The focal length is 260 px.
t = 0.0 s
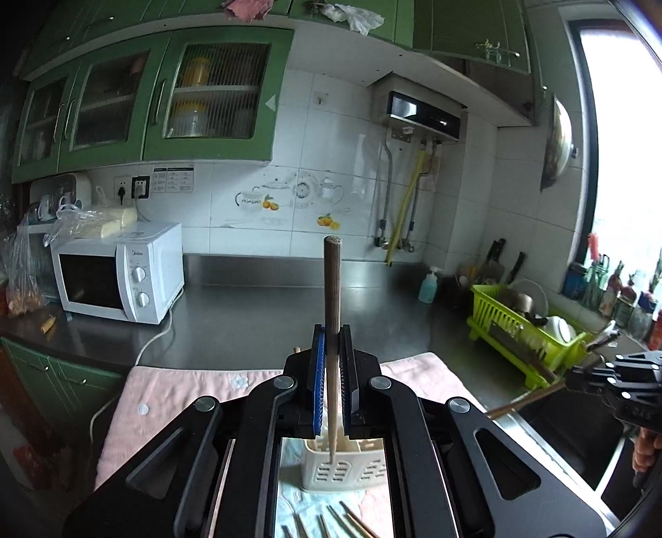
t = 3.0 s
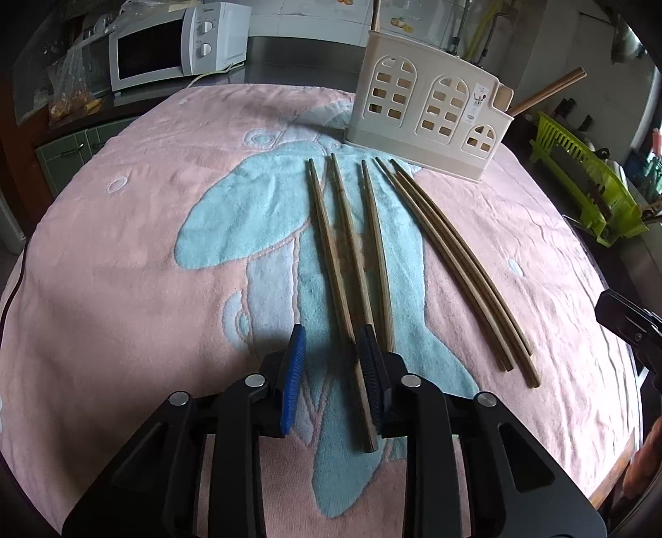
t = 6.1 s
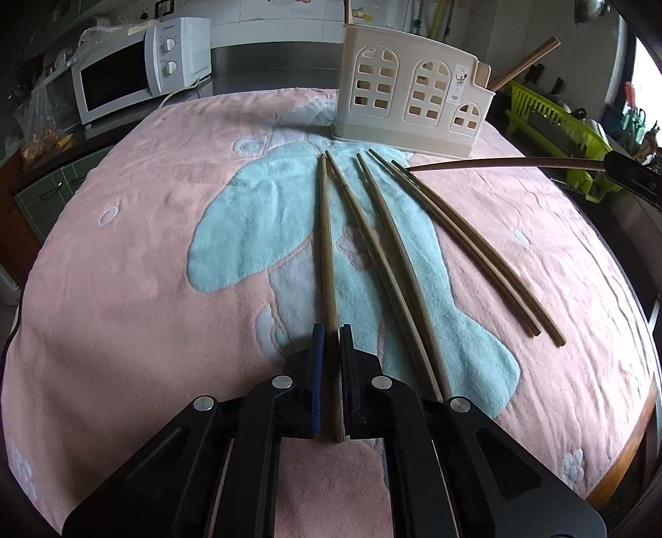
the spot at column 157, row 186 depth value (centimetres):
19
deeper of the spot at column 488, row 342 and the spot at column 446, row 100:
spot at column 446, row 100
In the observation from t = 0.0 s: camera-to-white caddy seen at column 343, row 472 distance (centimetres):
25
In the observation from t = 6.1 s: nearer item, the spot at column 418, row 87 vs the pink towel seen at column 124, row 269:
pink towel seen at column 124, row 269
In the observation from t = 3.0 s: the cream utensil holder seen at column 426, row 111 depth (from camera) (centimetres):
23
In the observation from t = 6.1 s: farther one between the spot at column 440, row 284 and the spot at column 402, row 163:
spot at column 402, row 163
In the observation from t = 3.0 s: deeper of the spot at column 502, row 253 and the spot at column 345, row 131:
spot at column 345, row 131
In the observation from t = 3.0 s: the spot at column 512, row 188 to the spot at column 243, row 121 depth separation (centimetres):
4
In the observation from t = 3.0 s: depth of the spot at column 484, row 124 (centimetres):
22
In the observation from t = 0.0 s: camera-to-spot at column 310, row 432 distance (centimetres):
7
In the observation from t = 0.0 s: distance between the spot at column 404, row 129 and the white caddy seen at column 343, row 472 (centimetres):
107
